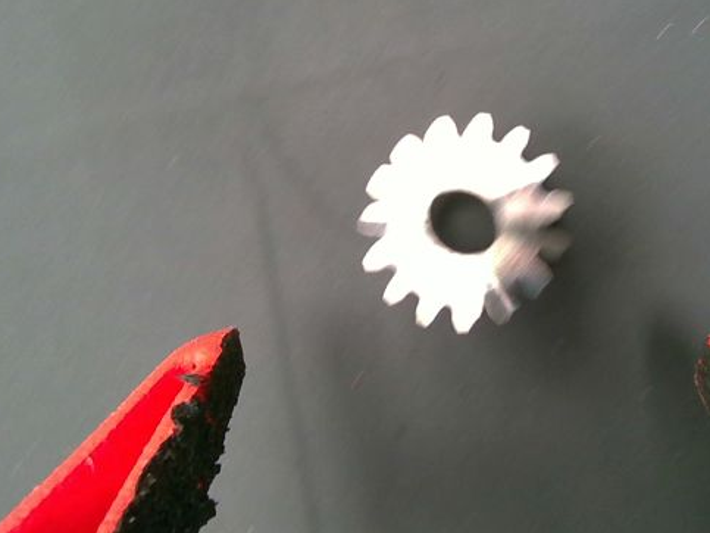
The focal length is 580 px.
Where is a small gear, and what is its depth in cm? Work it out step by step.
Pixel: (437, 165)
Edges: (385, 300), (524, 161)
Span in the image = sqrt((524 - 385)^2 + (300 - 161)^2) = 197 px
Physical span ≈ 4.2 cm
Distance from the camera = focal length * physical span / span in the image = 580 * 4.2 / 197 = 12.4 cm
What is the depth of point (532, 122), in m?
0.143
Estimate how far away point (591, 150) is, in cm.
14.0
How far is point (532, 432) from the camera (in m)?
0.142
